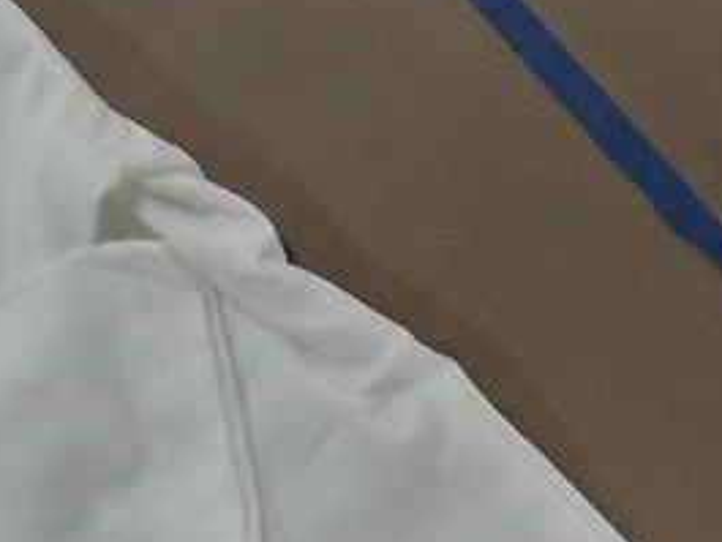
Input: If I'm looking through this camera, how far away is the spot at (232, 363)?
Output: 291 mm
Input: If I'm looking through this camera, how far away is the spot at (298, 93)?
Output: 319 mm
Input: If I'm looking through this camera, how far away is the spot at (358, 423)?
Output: 281 mm
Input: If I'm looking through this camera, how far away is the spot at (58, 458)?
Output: 301 mm
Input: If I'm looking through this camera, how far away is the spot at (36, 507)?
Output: 300 mm
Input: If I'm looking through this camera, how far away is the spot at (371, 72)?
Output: 316 mm
